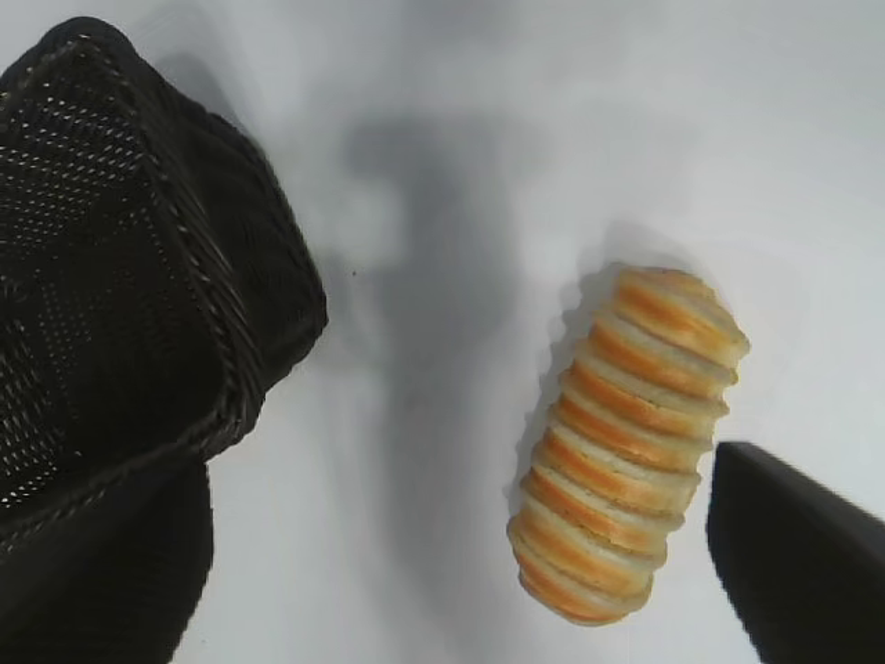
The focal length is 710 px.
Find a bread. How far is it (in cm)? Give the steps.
Position in the image: (629, 441)
Endpoints: (556, 612), (692, 276)
Size in the image = √((692 - 556)² + (612 - 276)²) = 362 px
True size ≈ 13.8 cm
Depth = focal length × true size / size in the image = 710 × 13.8 / 362 = 27.1 cm
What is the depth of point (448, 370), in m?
0.335
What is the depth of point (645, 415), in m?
0.254
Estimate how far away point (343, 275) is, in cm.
35.8
